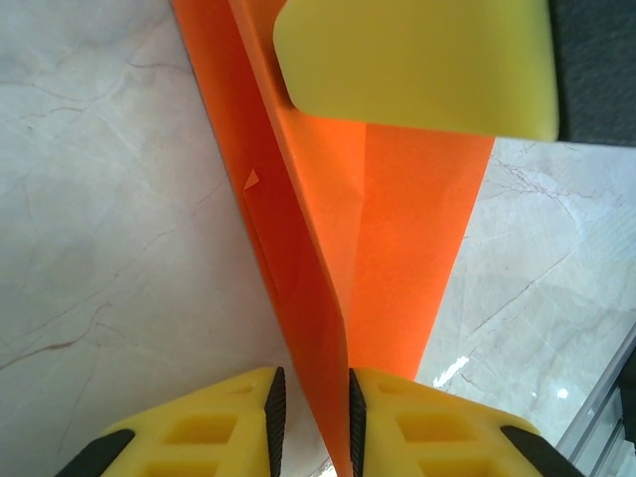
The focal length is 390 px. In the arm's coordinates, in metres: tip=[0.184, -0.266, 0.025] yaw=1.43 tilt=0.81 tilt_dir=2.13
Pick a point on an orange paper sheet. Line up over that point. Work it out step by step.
Orange paper sheet: at (370, 273)
Where the gripper would land: (299, 380)
Offset right in the image: about 0.027 m
Offset up in the image: about 0.026 m
Image right, in the arm's axes = (cos(yaw), sin(yaw)) = (cos(1.43), sin(1.43)) = (0.140, 0.990)
Image up, in the arm's axes = (-sin(yaw), cos(yaw)) = (-0.990, 0.140)
Move = offset right * image right + offset up * image up = 0.027 * (0.140, 0.990) + 0.026 * (-0.990, 0.140) = (-0.022, 0.030) m
Goal = tip + move = (0.184, -0.266) + (-0.022, 0.030) = (0.162, -0.236) m
Distance to move = sqrt((-0.022)^2 + 0.030^2) = 0.037 m
Already lined up (within 0.02 m)? 0.037 >= 0.02, so no
